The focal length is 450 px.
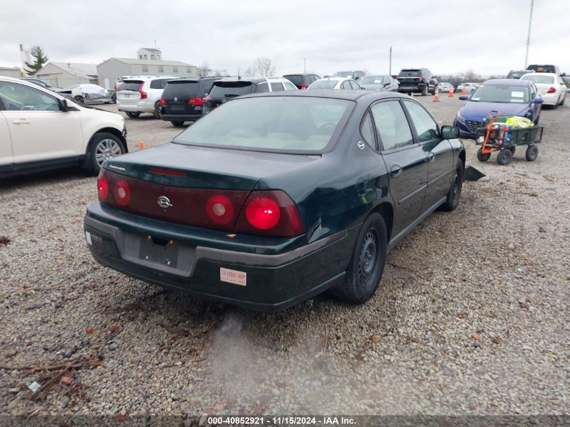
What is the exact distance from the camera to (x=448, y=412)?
2.42m

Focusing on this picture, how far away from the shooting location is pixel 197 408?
243cm

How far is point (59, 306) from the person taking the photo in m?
3.46

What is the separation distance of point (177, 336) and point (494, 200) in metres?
5.11

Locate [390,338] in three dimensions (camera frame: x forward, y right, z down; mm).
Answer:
(3070, 712, 845)

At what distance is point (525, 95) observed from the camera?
1135 cm

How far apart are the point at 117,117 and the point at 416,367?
697 centimetres

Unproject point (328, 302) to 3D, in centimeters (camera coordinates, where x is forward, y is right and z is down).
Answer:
(348, 33, 68)

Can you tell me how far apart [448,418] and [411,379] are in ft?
1.09

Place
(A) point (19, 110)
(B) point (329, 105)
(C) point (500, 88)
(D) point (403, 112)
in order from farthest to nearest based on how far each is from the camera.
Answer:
(C) point (500, 88) > (A) point (19, 110) > (D) point (403, 112) > (B) point (329, 105)

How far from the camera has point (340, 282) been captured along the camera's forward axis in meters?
3.06

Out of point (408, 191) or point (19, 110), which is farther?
point (19, 110)

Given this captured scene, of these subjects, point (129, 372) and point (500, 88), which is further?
point (500, 88)

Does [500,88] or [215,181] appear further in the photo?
[500,88]

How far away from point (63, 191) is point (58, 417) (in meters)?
5.10

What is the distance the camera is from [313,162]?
2.91 metres

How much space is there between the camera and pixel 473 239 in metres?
4.93

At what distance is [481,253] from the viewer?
4.52 meters

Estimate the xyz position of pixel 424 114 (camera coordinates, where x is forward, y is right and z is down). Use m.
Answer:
(4.82, 1.48, -1.05)

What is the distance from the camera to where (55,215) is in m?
5.66

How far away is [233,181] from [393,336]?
154 centimetres

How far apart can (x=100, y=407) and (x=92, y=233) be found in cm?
121

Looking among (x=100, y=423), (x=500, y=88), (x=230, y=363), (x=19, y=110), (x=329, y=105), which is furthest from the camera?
(x=500, y=88)
